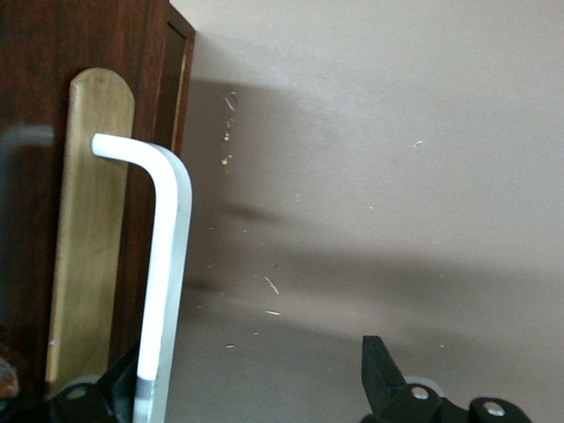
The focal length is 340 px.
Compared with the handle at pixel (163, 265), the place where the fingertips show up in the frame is lower.
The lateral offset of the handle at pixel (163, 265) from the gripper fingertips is 0.03 m left.
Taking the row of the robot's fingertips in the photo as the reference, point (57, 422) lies below it.
